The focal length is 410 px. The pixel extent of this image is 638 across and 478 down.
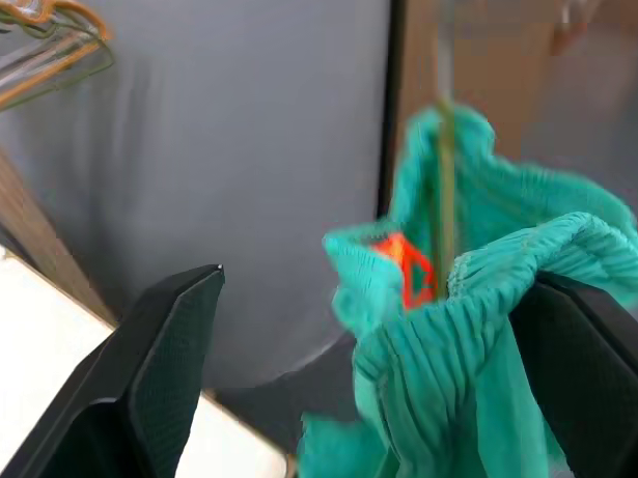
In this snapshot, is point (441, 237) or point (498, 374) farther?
point (441, 237)

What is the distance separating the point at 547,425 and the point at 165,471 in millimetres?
78

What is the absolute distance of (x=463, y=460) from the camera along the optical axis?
0.097 m

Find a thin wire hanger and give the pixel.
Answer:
[444,188]

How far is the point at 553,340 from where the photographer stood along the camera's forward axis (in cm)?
8.1

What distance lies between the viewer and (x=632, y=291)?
95 mm

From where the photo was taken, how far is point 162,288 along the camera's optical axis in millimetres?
83

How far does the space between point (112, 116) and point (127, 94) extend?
0.146ft

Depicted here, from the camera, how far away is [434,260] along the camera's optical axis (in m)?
0.133

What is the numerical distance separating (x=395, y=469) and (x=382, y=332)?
43mm

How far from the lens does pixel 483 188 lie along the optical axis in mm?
130

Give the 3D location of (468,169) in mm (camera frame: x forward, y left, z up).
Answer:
(131, -48, 22)

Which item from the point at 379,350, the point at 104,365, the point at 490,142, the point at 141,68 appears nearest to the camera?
the point at 104,365

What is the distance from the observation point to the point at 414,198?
136mm

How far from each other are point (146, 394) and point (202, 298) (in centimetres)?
2.9

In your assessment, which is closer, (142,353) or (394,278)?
(142,353)

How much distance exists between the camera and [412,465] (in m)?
0.096

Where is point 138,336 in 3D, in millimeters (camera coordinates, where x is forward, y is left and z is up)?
(70, 31, -17)
